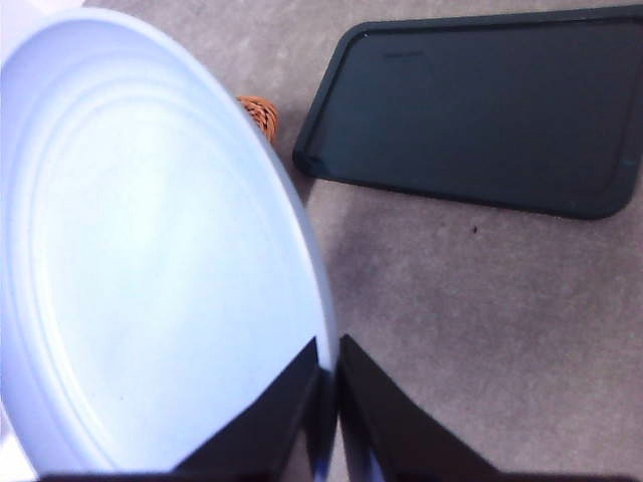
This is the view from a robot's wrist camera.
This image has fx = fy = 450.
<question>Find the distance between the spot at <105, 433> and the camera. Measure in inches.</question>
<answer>7 in.</answer>
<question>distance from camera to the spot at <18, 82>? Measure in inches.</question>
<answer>6 in.</answer>
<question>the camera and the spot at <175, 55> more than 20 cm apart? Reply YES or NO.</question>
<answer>NO.</answer>
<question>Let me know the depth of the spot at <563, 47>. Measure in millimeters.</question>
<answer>334 mm.</answer>
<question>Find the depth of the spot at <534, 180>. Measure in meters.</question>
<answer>0.31 m.</answer>
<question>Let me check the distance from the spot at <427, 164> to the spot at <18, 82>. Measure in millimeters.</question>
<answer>266 mm.</answer>
